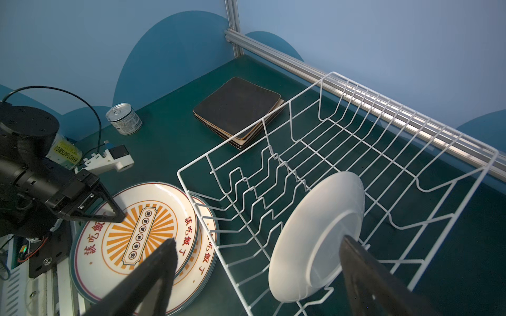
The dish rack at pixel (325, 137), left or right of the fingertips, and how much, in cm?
19.6 cm to the right, more or less.
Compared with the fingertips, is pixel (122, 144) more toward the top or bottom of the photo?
Pixel (122, 144) is nearer the top of the photo than the fingertips.
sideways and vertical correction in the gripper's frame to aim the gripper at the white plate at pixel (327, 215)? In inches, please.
The gripper should go 3.4 in to the right and 3.0 in down.
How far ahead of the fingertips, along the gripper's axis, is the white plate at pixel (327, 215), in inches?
Around 3.4 in forward.
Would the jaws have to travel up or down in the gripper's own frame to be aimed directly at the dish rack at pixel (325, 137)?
In the end effector's frame, the vertical direction toward the dish rack at pixel (325, 137) is down.
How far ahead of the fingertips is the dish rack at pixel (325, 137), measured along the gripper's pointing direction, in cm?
Approx. 36.6 cm.
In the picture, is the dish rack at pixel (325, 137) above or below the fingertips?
In the picture, the dish rack at pixel (325, 137) is above the fingertips.
